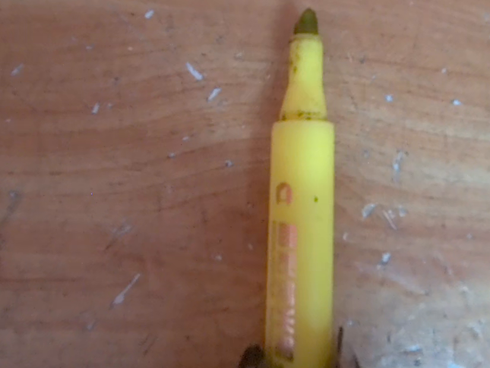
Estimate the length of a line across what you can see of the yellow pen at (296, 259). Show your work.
True size ≈ 1.4 cm
Opposite edges: (267, 259), (333, 259)
Size in the image = 333 - 267 = 66 px
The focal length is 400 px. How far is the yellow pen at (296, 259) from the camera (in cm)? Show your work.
Depth = focal length × true size / size in the image = 400 × 1.4 / 66 = 8.5 cm
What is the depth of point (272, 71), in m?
0.104
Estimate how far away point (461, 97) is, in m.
0.107
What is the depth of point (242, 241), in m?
0.100
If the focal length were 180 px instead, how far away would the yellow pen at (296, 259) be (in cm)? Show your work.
Depth = focal length × true size / size in the image = 180 × 1.4 / 66 = 3.8 cm
